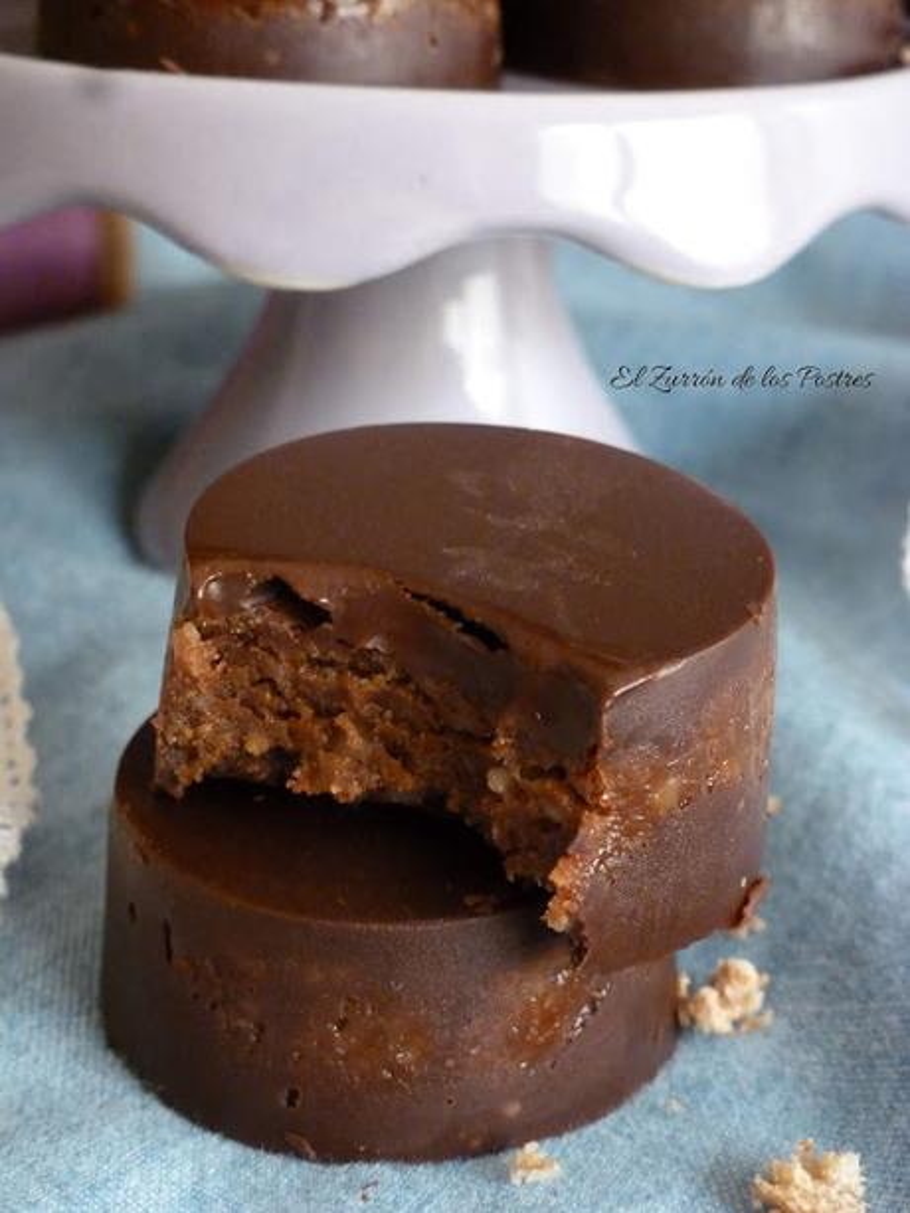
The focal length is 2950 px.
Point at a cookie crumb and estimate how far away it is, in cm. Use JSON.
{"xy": [812, 1184], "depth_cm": 29.8}
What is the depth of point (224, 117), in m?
0.34
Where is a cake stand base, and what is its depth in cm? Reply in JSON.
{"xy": [392, 369], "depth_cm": 39.9}
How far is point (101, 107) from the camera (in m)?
0.34
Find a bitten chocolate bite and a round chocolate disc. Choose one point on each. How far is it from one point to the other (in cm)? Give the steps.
Bitten chocolate bite: at (489, 663), depth ≈ 29.7 cm
Round chocolate disc: at (353, 978), depth ≈ 29.7 cm
Offset across the image ≈ 3.5 cm
Depth offset = 29.7 - 29.7 = 0.0 cm
Straight-line distance = √(offset across the image² + depth offset²) = √(3.5² + 0.0²) = 3.5 cm
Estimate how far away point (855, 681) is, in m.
0.39
